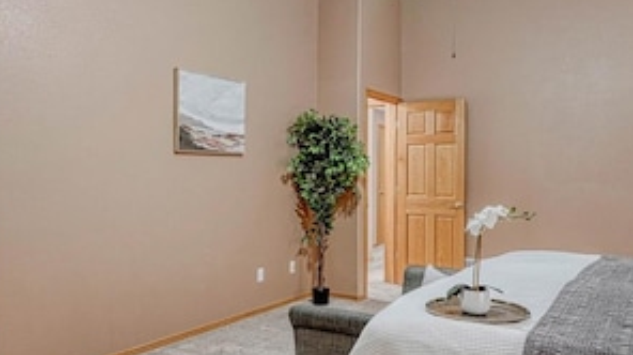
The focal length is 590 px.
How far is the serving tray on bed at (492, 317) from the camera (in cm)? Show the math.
Edge pixels: (426, 311), (529, 312)
Actual size ≈ 34.1 cm
Size in the image = √((529 − 426)² + (312 − 311)²) = 103 px
Depth = focal length × actual size ÷ size in the image = 590 × 34.1 ÷ 103 = 195.3 cm
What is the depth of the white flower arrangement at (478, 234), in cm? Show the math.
Edge pixels: (530, 210), (470, 286)
Actual size ≈ 34.2 cm
Size in the image = √((530 − 470)² + (286 − 210)²) = 97 px
Depth = focal length × actual size ÷ size in the image = 590 × 34.2 ÷ 97 = 208.0 cm
